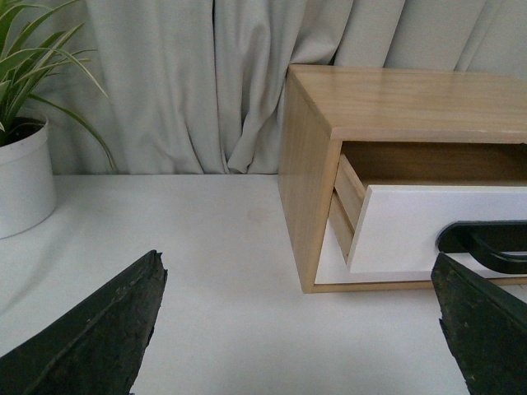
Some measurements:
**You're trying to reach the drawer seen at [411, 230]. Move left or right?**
The drawer seen at [411, 230]? right.

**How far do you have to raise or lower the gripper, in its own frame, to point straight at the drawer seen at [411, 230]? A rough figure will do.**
It's 0.07 m down.

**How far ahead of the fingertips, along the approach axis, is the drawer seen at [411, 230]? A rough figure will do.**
Roughly 0.11 m ahead of the tips.

